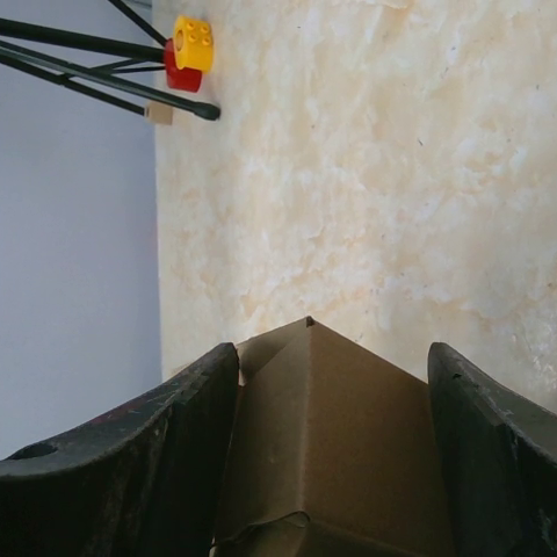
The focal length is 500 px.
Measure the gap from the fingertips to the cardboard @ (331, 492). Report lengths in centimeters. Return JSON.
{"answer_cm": 5.0}
